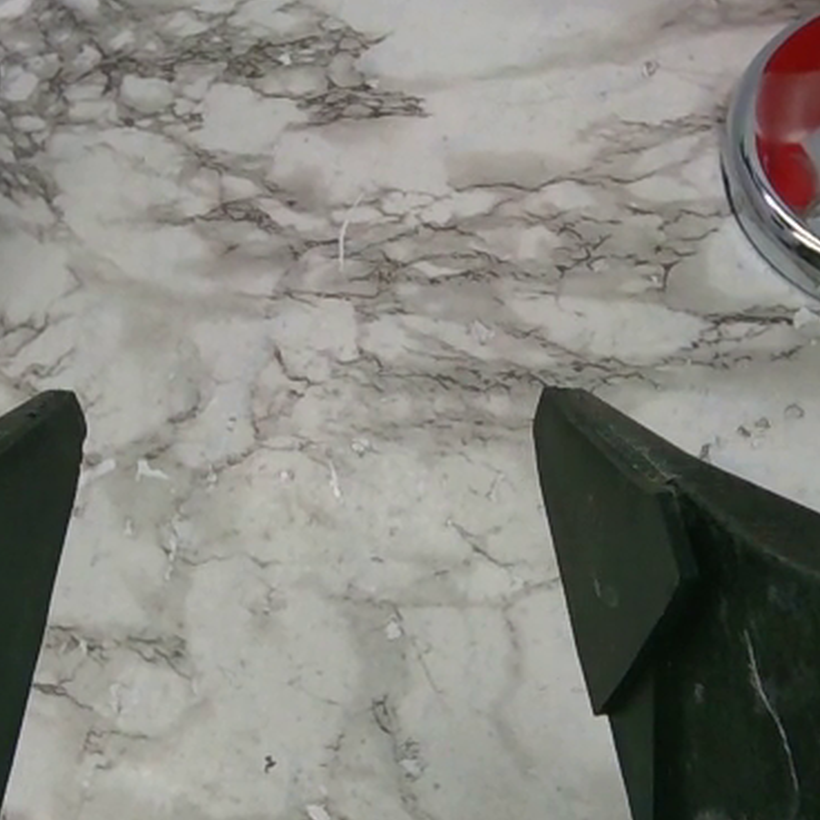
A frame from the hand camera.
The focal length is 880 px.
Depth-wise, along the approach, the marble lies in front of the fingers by 25.4 cm.
